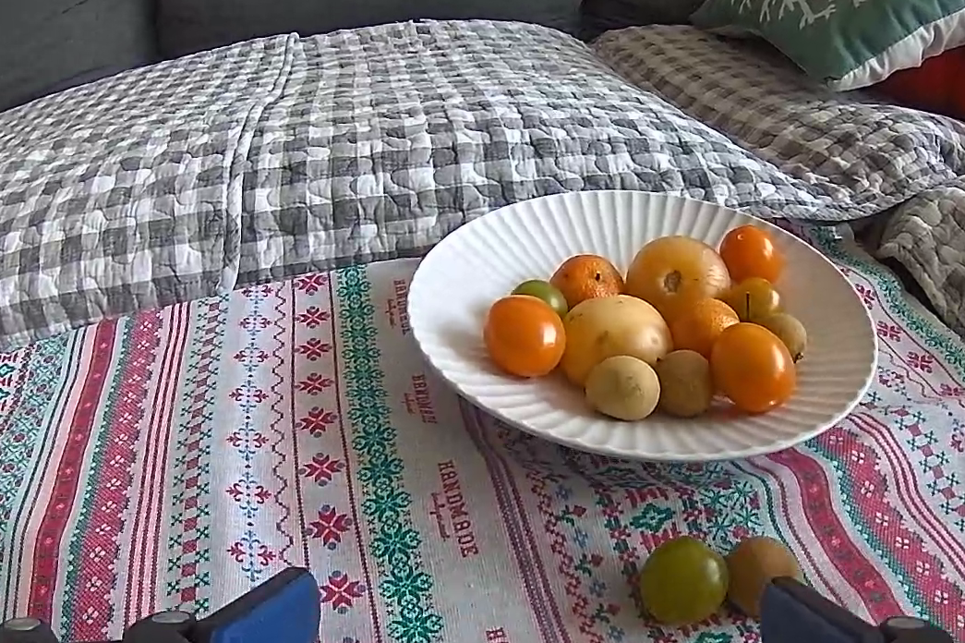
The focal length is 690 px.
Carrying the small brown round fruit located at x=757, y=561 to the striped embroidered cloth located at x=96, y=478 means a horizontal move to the left in the frame.
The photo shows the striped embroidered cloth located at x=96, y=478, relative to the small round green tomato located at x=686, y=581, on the left.
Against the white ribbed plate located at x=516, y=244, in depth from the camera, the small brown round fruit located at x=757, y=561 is closer.
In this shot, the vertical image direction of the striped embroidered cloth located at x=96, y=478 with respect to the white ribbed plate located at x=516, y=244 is down.
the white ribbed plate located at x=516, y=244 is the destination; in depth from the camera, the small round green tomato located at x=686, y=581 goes farther
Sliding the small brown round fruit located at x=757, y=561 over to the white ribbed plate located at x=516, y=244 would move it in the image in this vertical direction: up.
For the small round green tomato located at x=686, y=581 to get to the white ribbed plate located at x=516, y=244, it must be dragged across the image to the left.
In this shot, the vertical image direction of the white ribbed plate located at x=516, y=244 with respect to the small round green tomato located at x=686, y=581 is up.
